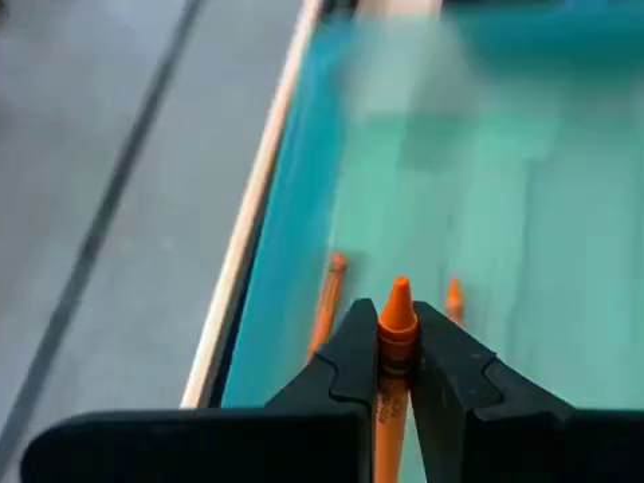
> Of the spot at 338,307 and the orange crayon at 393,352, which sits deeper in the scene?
spot at 338,307
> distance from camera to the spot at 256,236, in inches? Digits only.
10.1
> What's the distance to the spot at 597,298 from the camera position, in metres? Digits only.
0.201
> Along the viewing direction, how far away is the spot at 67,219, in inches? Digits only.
60.7
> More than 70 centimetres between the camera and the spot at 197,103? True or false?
True
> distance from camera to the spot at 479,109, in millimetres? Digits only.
253
